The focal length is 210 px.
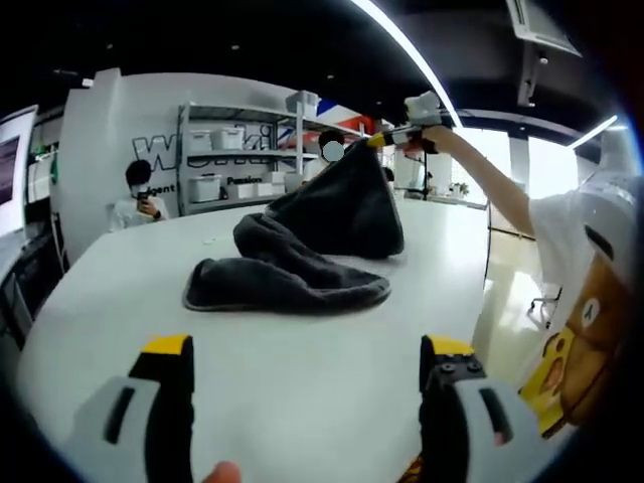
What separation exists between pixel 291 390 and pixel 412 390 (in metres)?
0.100

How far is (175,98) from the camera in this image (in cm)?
181.8

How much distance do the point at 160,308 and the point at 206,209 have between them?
245.2cm

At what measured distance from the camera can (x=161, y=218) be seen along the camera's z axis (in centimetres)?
121.6

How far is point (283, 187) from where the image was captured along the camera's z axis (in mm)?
2786

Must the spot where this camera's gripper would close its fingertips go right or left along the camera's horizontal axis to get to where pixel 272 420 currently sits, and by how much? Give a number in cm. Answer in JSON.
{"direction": "left", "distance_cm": 2.9}

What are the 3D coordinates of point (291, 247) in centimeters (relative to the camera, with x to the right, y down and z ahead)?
(-3.6, 0.8, 31.4)

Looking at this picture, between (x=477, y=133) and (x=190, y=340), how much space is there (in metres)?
6.476

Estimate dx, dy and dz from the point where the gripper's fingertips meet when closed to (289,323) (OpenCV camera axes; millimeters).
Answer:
(-27, 43, 103)

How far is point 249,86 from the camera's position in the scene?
8.336 feet

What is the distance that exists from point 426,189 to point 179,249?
229.5 cm

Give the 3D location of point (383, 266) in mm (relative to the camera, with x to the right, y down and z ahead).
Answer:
(128, 46, 382)

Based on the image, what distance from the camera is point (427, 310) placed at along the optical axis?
0.239 meters

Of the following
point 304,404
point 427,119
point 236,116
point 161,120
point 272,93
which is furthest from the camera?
point 272,93

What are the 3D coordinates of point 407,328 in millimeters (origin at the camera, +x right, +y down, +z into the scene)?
(104, 99, 210)

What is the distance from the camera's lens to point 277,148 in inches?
124.73

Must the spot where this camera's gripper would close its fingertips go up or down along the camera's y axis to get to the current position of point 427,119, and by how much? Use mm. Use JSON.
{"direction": "up", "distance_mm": 311}

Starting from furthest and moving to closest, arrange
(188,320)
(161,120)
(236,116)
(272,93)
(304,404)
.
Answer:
1. (272,93)
2. (236,116)
3. (161,120)
4. (188,320)
5. (304,404)

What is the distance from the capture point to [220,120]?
7.721 ft

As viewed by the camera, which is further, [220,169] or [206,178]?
[220,169]

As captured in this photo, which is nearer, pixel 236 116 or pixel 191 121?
pixel 191 121

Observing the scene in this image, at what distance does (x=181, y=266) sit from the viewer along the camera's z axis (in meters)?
0.368

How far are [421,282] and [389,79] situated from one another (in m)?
4.418

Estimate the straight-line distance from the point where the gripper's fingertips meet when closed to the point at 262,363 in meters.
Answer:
0.088

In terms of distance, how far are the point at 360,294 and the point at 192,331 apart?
0.681 ft

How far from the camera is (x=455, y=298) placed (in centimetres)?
25.6

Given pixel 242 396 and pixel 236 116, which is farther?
pixel 236 116
